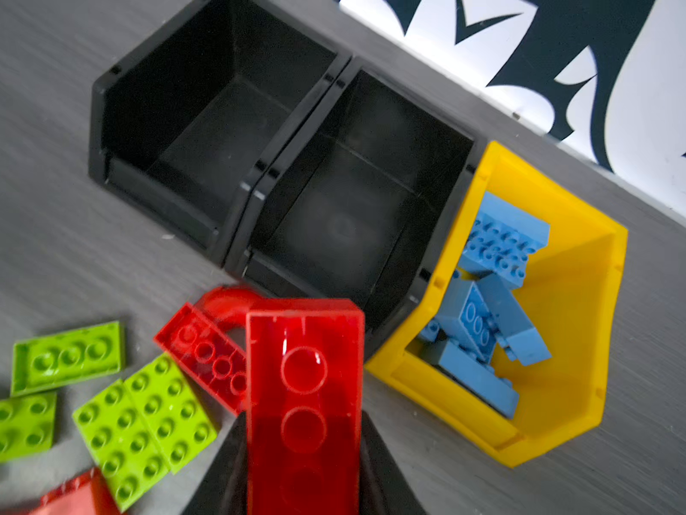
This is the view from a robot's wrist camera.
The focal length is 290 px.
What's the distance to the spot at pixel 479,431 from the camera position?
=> approximately 21 cm
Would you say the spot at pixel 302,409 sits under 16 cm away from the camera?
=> yep
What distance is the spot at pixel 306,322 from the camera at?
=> approximately 7 cm
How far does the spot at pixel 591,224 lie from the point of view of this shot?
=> approximately 25 cm
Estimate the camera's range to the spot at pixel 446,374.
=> approximately 22 cm
